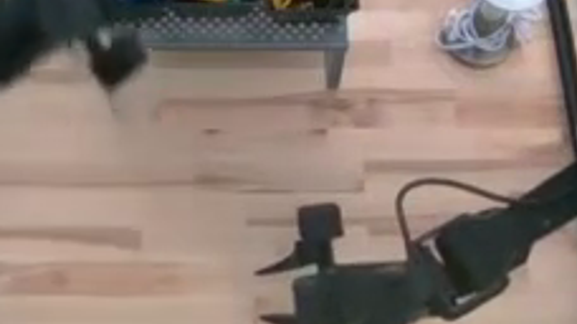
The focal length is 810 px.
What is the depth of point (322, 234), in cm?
84.3
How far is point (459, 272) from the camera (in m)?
0.76
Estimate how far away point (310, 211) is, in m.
0.84
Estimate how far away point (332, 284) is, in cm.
79.4
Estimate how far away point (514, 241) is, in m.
0.73
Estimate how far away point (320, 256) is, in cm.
85.4
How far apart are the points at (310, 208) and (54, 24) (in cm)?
34.7
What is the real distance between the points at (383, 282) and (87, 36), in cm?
37.0
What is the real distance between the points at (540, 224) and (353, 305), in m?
0.18
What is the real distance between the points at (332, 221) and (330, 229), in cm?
1.1
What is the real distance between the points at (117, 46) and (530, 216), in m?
0.42
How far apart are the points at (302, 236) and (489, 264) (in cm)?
19.3
